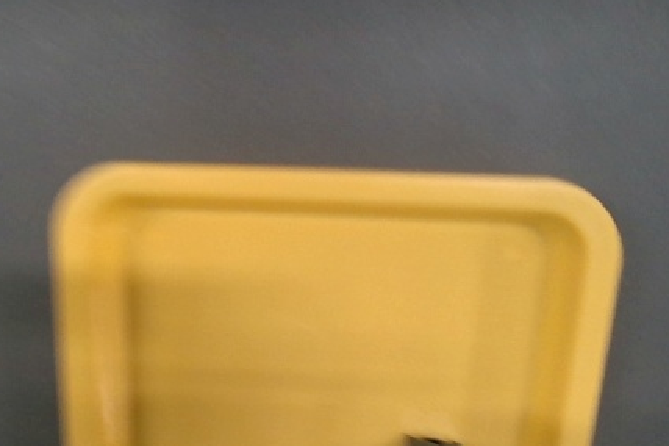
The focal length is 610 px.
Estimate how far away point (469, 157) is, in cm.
29.9
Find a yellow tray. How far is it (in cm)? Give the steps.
Pixel: (261, 324)
Edges: (63, 417), (594, 417)
Span in pixels = 594 - 63 = 531 px
True span: about 26.8 cm
Distance = focal length * true span / span in pixels = 610 * 26.8 / 531 = 30.8 cm
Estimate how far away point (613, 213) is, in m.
0.297
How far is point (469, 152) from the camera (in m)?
0.298
